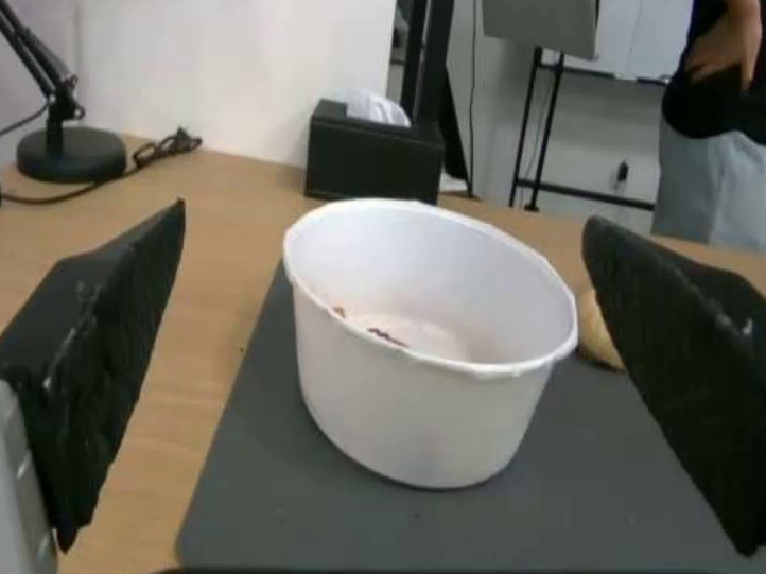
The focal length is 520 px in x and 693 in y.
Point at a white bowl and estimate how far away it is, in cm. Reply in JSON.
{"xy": [433, 409], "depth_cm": 31.5}
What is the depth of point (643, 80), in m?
2.608
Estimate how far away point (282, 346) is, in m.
0.461
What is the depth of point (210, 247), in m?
0.595
